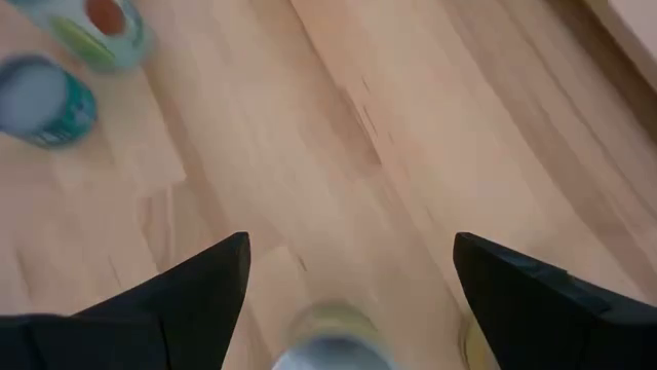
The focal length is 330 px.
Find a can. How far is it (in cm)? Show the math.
Location: (48, 113)
Endpoints: (48, 60), (48, 147)
Size in pixels = 147 − 60 = 87 px
True size ≈ 6.5 cm
Depth = focal length × true size / size in pixels = 330 × 6.5 / 87 = 24.7 cm
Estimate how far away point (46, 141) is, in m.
0.252
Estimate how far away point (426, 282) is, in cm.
24.0
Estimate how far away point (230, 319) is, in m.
0.089
